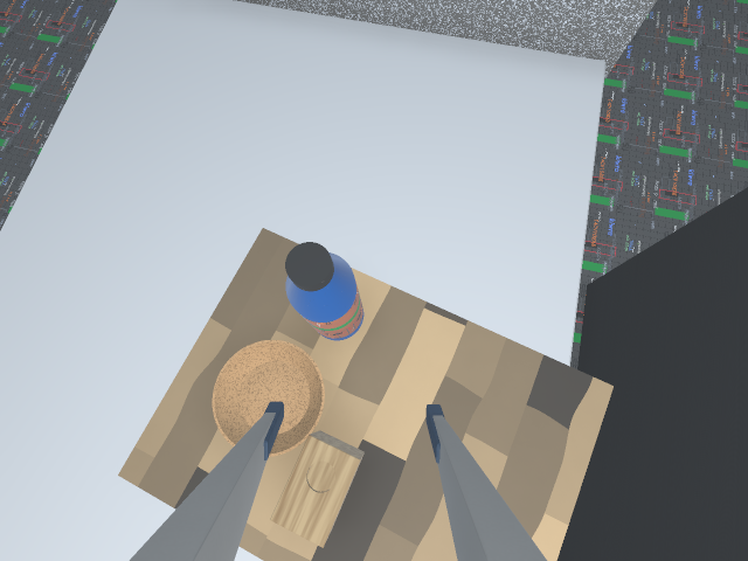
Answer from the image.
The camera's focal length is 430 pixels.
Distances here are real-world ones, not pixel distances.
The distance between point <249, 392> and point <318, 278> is 0.190 m.
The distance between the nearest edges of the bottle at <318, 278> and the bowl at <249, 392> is 0.021 m.
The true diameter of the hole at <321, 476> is 0.023 m.
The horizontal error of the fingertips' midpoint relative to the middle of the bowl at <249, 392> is 0.095 m.
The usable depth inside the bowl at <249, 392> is 0.021 m.
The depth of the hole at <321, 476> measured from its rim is 0.004 m.
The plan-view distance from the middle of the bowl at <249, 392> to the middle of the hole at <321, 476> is 0.082 m.
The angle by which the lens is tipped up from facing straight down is 16°.
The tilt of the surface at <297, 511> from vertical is 90°.
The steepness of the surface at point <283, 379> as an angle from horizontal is 0°.
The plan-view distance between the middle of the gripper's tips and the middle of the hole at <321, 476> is 0.066 m.
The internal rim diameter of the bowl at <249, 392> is 0.097 m.
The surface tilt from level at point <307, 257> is 0°.
